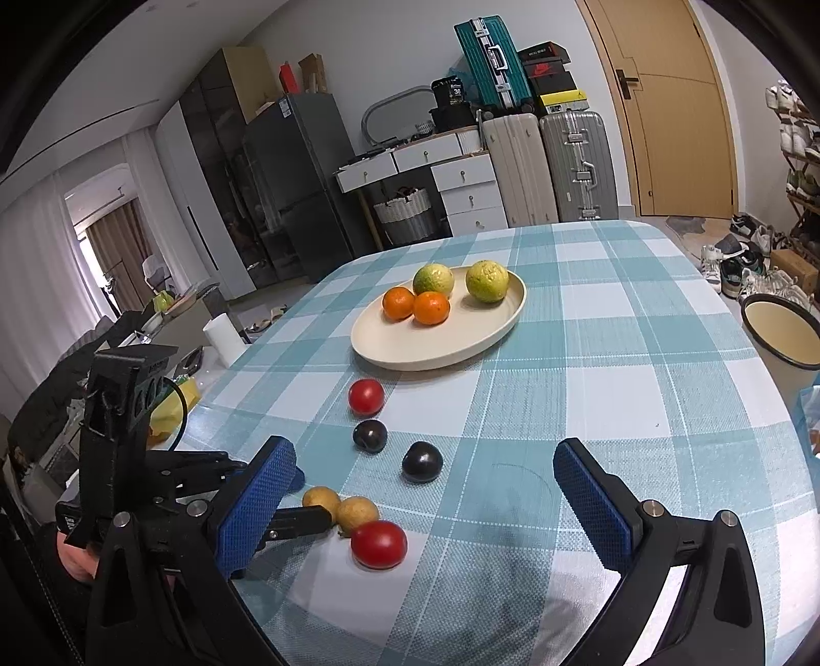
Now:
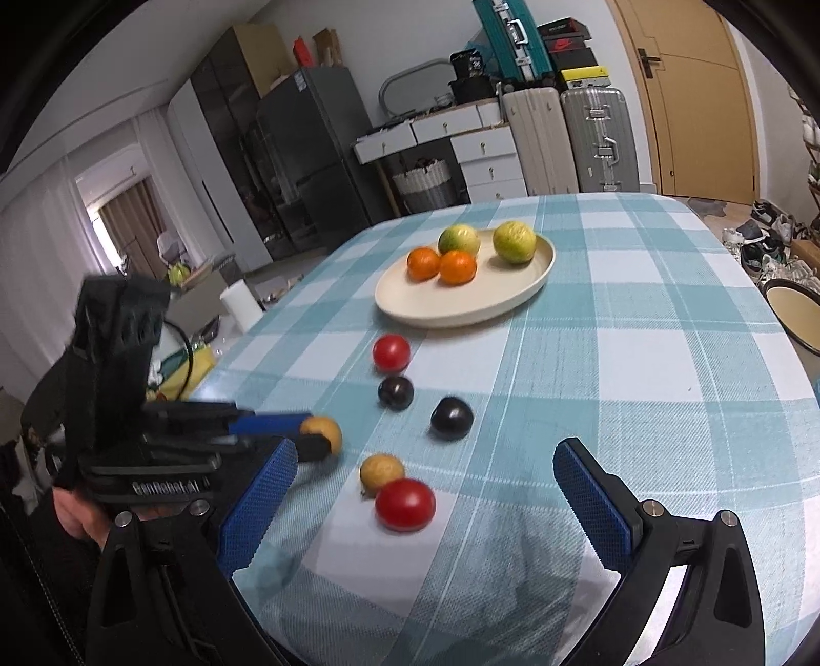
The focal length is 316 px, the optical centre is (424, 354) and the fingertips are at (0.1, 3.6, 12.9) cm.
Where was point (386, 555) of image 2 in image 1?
[362, 590]
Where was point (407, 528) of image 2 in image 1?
[381, 567]
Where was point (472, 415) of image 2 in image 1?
[441, 459]
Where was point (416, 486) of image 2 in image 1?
[389, 528]
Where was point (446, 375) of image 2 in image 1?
[418, 419]
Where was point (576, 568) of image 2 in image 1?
[543, 600]
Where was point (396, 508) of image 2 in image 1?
[370, 548]
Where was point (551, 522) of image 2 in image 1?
[516, 559]
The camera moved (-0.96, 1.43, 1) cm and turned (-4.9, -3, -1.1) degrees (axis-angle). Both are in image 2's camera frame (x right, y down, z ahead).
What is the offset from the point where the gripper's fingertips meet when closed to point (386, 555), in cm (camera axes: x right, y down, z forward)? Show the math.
Match in image 1: (362, 590)
Lens distortion: too large to triangulate
Depth ≈ 15.2 cm
Right of the camera ≈ -2.2 cm
Down from the camera ≈ 11.4 cm
Offset = (right, down, depth) - fingertips = (-2.2, 11.4, 15.2) - (0.1, 3.6, 12.9) = (-2.3, 7.8, 2.3) cm
Between the fingers? no
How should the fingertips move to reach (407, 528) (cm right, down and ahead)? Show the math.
Match in image 1: (381, 567)
Lens distortion: too large to triangulate
Depth ≈ 15.1 cm
Right of the camera ≈ -0.9 cm
Down from the camera ≈ 9.3 cm
Offset = (right, down, depth) - fingertips = (-0.9, 9.3, 15.1) - (0.1, 3.6, 12.9) = (-1.0, 5.7, 2.2) cm
Between the fingers? no
